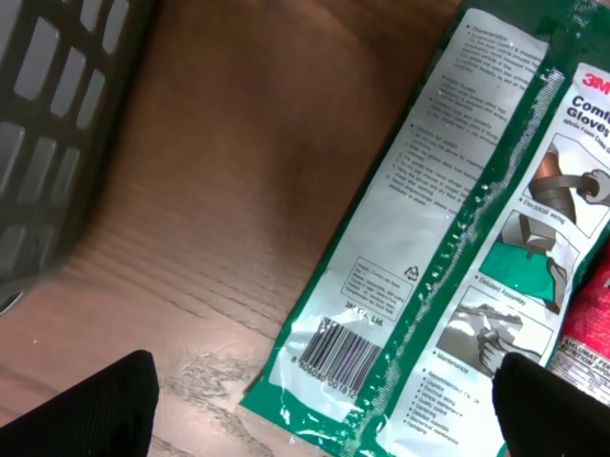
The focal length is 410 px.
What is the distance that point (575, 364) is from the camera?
0.21 meters

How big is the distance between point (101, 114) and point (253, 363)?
15.4 cm

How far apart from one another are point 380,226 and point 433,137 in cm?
5.8

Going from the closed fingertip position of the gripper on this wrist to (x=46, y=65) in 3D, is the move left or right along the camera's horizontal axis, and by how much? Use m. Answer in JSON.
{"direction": "left", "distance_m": 0.095}

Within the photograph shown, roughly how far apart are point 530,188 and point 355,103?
0.11m

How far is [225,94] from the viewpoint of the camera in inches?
9.53

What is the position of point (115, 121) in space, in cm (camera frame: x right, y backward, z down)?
(-11.0, -24.3, -6.2)

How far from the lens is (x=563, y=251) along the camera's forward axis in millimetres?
216

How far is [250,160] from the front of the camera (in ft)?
0.79

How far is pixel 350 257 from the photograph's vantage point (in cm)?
22.8

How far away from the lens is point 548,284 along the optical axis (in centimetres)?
21.5

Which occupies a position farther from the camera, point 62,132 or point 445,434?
point 445,434

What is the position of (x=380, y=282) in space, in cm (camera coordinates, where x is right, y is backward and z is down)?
(4.2, -22.5, 3.0)

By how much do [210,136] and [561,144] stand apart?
196mm

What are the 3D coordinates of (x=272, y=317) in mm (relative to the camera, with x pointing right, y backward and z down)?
(-18, -237, 51)

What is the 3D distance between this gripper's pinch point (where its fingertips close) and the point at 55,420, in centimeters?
5.2

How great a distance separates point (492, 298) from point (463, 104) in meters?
0.11

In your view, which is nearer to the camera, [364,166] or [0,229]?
[0,229]

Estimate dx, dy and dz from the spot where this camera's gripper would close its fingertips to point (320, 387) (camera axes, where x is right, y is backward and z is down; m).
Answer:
(0.006, -0.128, 0.053)

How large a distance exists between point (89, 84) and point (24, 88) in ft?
0.15

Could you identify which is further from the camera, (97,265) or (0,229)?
(97,265)

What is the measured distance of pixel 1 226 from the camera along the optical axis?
159mm

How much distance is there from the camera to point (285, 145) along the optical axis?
0.24 meters

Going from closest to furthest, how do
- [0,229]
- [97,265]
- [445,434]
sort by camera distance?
[0,229], [445,434], [97,265]

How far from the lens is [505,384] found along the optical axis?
0.09 m

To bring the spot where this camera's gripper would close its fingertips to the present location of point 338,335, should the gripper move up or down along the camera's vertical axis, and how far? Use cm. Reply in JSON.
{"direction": "down", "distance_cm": 2.5}

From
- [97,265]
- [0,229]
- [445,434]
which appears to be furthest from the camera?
[97,265]
